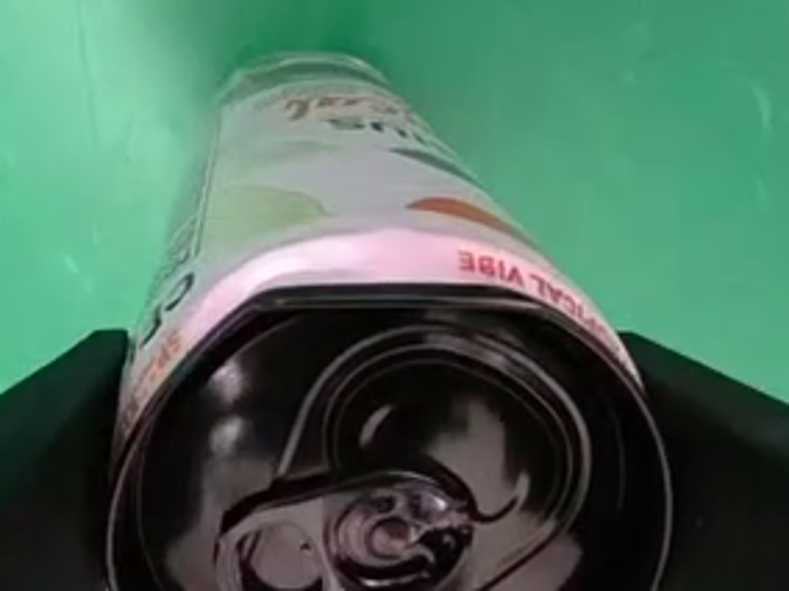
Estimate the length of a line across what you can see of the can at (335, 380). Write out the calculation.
Physical size ≈ 4.7 cm
Edge pixels: (126, 380), (637, 380)
Size in pixels = 637 - 126 = 511 px
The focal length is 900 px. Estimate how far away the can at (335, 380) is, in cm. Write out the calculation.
Depth = focal length × physical size / size in pixels = 900 × 4.7 / 511 = 8.3 cm
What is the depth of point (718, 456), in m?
0.080
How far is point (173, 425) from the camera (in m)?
0.083
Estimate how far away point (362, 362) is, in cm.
8.3
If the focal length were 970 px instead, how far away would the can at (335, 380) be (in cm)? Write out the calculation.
Depth = focal length × physical size / size in pixels = 970 × 4.7 / 511 = 8.9 cm
